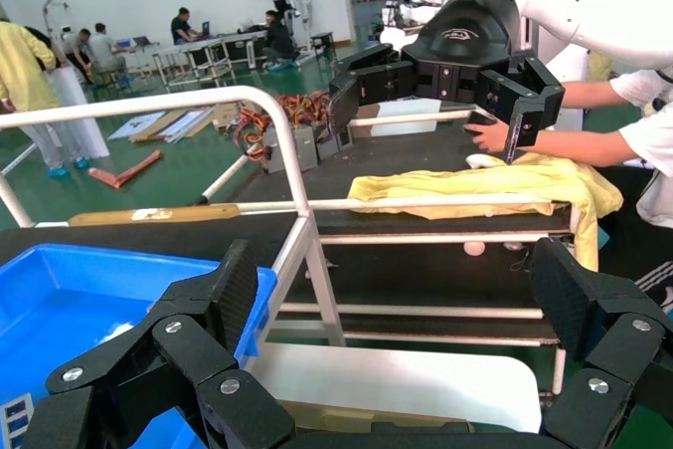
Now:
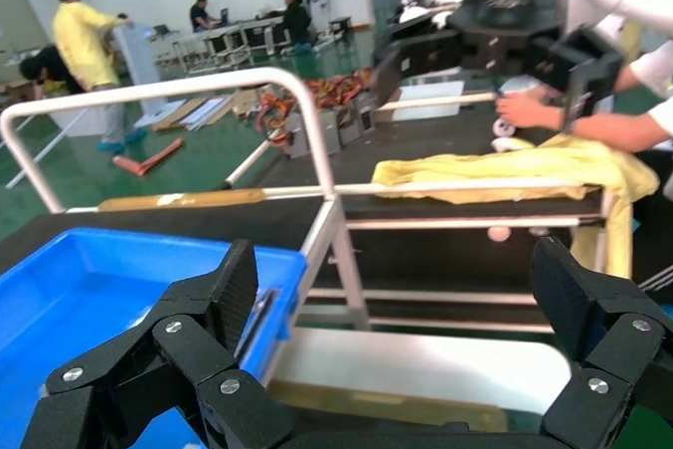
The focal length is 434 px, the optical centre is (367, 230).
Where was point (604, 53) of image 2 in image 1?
[547, 85]
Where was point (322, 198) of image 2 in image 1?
[296, 214]
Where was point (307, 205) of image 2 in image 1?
[282, 221]
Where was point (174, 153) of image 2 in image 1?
[152, 166]
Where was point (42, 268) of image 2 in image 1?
[6, 285]
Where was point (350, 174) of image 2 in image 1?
[327, 189]
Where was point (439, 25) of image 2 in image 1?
[397, 55]
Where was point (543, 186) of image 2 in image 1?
[514, 202]
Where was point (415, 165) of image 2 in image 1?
[390, 181]
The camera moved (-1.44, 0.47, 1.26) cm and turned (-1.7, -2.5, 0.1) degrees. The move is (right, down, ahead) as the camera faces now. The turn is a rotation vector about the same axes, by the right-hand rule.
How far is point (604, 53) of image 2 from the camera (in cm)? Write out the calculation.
Same point in image 1: (547, 85)
Lens distortion: small
Without the rotation = (547, 85) rotated by (1.7, 2.5, -0.1) degrees = (571, 67)
Shift in x = 571 - 604 = -33 px
Pixels from centre = 571 - 367 = 204 px
Depth = (focal length * move right - pixels from centre * move ahead) / shift = (434 * (-1.44) - 204 * 1.26) / (-33) = (-624.96 - 257.04) / (-33) = -882 / (-33) = 26.7 cm
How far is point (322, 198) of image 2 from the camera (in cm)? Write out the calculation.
Same point in image 1: (296, 214)
Lens distortion: small
Without the rotation = (296, 214) rotated by (1.7, 2.5, -0.1) degrees = (315, 201)
Shift in x = 315 - 322 = -7 px, too small to triangulate
Depth by eye: about 80.1 cm
